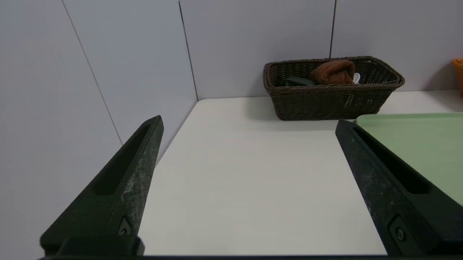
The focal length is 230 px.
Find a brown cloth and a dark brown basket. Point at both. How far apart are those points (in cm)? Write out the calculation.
Brown cloth: at (335, 71), depth ≈ 51.2 cm
Dark brown basket: at (319, 102), depth ≈ 52.3 cm
Gap across the image ≈ 7.4 cm
Depth gap = 52.3 - 51.2 = 1.1 cm
Distance = sqrt(gap across the image^2 + depth gap^2) = sqrt(7.4^2 + 1.1^2) = 7.5 cm
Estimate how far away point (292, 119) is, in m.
0.578
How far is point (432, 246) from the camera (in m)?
0.062
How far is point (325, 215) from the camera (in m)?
0.341
